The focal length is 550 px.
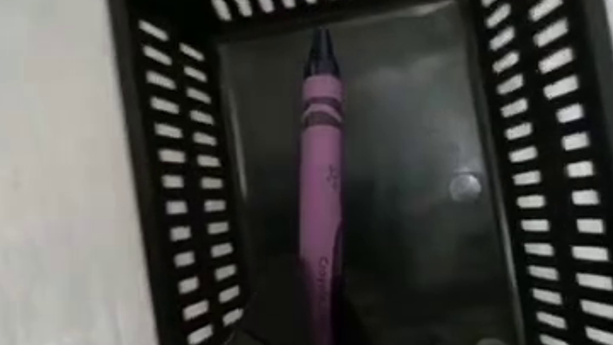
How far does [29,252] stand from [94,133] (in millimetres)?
49

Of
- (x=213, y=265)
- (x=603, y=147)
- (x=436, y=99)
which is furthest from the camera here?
(x=436, y=99)

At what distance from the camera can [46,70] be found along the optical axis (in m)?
0.193

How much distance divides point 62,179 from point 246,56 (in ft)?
0.256

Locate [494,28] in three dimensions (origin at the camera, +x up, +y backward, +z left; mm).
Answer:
(42, -167, -54)

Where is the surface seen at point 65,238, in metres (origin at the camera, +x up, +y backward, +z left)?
(-0.023, -0.188, 0.085)

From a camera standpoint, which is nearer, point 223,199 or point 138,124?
point 138,124

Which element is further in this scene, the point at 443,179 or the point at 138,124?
the point at 443,179

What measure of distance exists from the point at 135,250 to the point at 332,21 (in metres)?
0.102

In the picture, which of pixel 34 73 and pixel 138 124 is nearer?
pixel 138 124

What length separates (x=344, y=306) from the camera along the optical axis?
3.43 inches

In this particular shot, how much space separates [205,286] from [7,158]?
0.097 m

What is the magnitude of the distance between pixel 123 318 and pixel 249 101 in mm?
86

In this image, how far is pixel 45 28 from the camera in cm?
19.4

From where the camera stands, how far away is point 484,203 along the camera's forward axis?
17.7cm

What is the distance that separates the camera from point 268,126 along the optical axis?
0.598 feet

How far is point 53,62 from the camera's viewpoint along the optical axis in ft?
0.633

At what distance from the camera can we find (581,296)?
0.142 meters

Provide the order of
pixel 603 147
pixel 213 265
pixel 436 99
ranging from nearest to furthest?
pixel 603 147, pixel 213 265, pixel 436 99

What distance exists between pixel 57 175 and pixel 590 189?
0.541ft

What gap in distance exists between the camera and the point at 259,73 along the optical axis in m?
0.183

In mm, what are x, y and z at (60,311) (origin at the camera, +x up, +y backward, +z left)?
(-49, -186, 87)

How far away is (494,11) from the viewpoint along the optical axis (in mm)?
166
